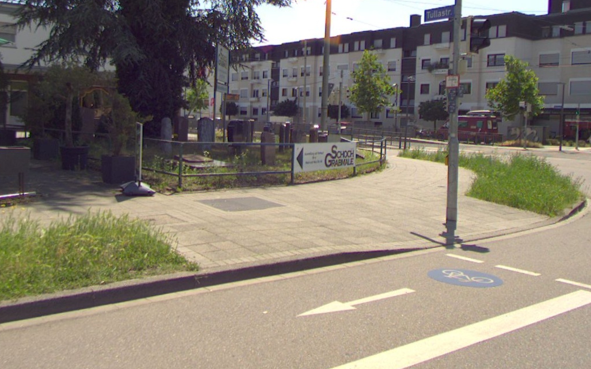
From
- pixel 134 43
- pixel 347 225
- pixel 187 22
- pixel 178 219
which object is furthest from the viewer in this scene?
pixel 187 22

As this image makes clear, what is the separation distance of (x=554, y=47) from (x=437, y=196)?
53876mm

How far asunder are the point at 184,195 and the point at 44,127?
5.99 m

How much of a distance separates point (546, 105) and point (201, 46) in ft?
155

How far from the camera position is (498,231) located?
915 centimetres

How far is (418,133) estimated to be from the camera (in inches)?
1961

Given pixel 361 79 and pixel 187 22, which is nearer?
pixel 187 22

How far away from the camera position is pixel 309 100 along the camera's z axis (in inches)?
3135

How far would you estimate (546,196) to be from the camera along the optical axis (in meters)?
11.3

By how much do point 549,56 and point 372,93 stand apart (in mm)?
17711

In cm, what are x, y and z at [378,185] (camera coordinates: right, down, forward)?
(176, 0, 1261)

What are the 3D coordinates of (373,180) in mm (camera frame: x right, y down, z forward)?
(1740, -99, 13309)

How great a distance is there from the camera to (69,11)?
55.7 ft

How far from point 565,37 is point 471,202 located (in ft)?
176

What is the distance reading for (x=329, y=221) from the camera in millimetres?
8391

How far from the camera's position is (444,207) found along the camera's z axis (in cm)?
1057

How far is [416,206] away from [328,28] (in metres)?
18.8

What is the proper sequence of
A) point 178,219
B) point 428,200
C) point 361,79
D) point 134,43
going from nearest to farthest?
point 178,219, point 428,200, point 134,43, point 361,79

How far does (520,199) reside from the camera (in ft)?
37.9

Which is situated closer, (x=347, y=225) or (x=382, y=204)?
(x=347, y=225)

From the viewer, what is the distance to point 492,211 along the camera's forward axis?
1074 centimetres

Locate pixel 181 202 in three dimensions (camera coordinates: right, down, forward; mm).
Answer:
(-1785, 273, 8809)

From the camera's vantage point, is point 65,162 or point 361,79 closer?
point 65,162
